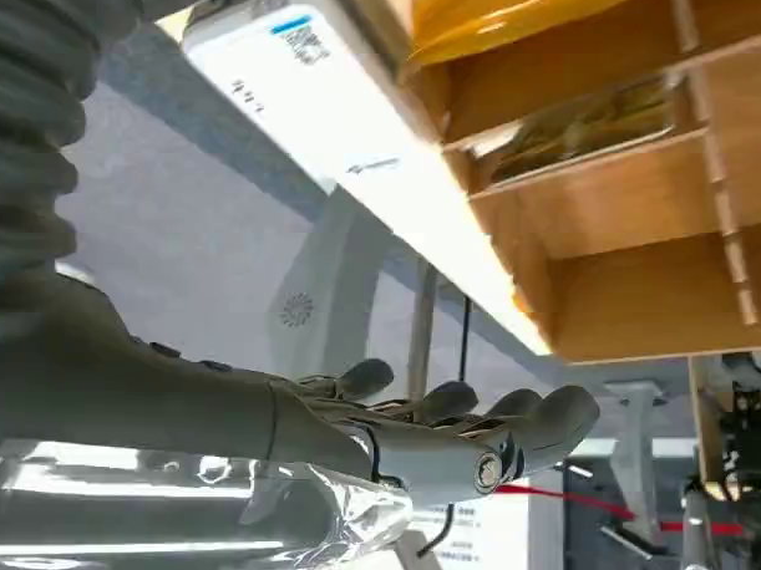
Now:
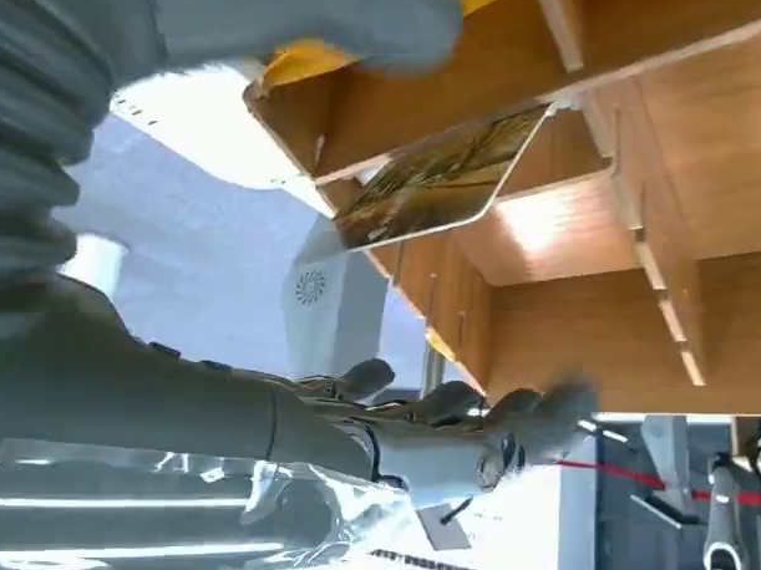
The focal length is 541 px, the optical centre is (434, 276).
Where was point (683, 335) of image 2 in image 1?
[744, 275]
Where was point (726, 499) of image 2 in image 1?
[699, 521]
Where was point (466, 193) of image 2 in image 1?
[636, 125]
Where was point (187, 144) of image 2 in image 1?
[286, 131]
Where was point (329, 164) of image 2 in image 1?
[459, 132]
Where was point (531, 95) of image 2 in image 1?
[651, 68]
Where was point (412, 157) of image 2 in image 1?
[548, 120]
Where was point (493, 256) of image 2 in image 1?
[559, 231]
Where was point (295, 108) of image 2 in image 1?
[431, 87]
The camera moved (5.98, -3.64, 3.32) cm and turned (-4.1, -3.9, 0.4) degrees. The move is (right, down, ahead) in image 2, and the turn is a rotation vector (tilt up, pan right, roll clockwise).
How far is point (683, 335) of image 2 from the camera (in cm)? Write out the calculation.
Same point in image 1: (744, 275)
Lens distortion: small
Without the rotation = (744, 275) rotated by (4.1, 3.9, -0.4) degrees = (796, 233)
Shift in x = 796 − 683 = 113 px
Pixels from centre = 796 − 434 = 362 px
Depth = (focal length × move right − pixels from centre × move ahead) ÷ shift = (541 × 5.98 − 362 × 3.32) ÷ 113 = (3235.18 − 1201.84) ÷ 113 = 2033.34 ÷ 113 = 18.0 cm
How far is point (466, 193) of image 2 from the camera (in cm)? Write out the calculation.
Same point in image 1: (636, 125)
Lens distortion: small
Without the rotation = (636, 125) rotated by (4.1, 3.9, -0.4) degrees = (683, 76)
Shift in x = 683 − 466 = 217 px
Pixels from centre = 683 − 434 = 249 px
Depth = (focal length × move right − pixels from centre × move ahead) ÷ shift = (541 × 5.98 − 249 × 3.32) ÷ 217 = (3235.18 − 826.68) ÷ 217 = 2408.5 ÷ 217 = 11.1 cm
